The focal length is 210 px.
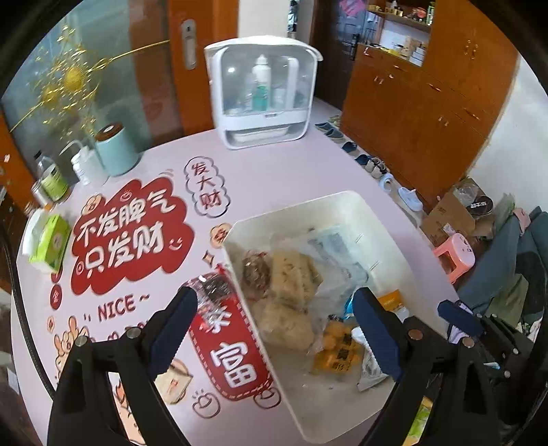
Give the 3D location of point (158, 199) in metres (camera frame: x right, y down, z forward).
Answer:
(-0.260, -0.076, 0.427)

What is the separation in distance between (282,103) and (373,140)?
5.481 ft

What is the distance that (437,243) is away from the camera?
124.9 cm

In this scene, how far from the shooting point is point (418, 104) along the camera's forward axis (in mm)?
1114

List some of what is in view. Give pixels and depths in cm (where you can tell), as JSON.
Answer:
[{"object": "green tissue box", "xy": [51, 240]}, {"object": "pink table", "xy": [274, 172], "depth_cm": 49.4}, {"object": "pale teal canister", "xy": [115, 151], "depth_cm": 41.2}, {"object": "clear-wrapped dark snack", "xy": [214, 288]}, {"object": "white lidded case", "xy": [262, 93], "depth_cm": 44.5}]

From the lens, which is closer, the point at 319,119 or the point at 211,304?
the point at 211,304

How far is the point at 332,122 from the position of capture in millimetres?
2142

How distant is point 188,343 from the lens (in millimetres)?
272

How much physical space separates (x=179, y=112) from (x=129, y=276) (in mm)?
500

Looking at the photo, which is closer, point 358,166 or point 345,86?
point 358,166

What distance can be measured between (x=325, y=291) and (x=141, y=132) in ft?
2.303

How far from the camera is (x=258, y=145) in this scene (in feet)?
1.815

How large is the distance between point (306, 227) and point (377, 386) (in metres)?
0.303

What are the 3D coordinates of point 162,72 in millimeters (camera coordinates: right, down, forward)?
(-312, -454, 408)

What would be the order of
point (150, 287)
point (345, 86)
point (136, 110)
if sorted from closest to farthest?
point (150, 287)
point (136, 110)
point (345, 86)

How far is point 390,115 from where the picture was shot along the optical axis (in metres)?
1.418

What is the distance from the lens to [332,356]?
23.0 centimetres

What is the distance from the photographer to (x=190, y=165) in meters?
0.495
